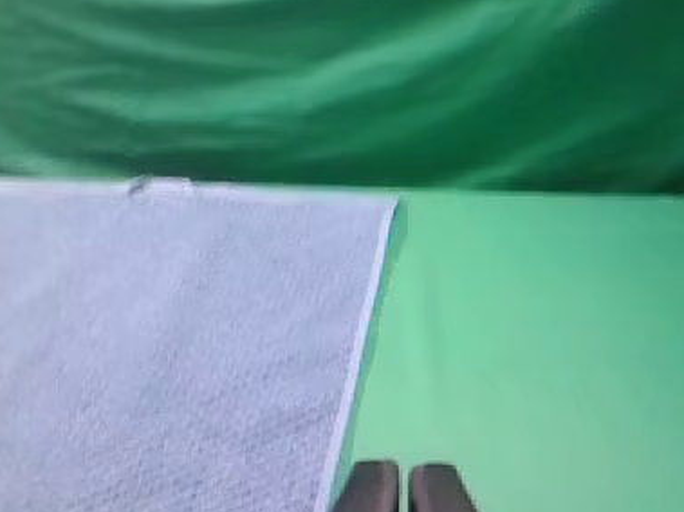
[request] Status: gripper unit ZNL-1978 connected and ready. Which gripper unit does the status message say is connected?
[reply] The connected gripper unit is ZNL-1978.
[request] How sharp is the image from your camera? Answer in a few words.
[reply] Somewhat blurry and soft.
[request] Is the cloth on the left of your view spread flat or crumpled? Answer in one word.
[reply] Flat
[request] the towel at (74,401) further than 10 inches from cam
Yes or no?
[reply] Yes
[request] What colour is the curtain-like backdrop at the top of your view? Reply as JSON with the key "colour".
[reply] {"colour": "green"}
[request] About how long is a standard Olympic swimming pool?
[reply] A standard Olympic swimming pool is 50 metres long.
